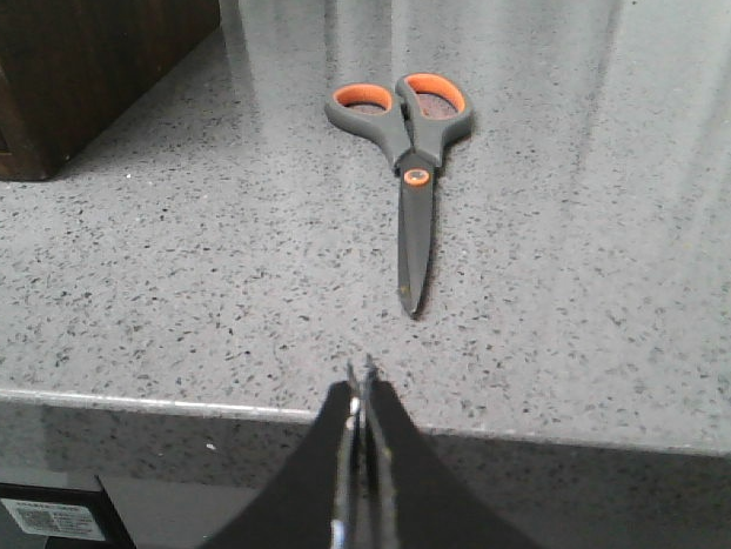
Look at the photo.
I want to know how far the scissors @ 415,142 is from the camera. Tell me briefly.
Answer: Its depth is about 28 centimetres.
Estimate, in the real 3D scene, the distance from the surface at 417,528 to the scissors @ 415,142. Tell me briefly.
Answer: Estimated: 23 centimetres.
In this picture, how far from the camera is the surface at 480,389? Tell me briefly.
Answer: Its depth is about 17 centimetres.
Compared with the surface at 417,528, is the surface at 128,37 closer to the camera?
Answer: No.
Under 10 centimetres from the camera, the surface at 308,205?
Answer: No.
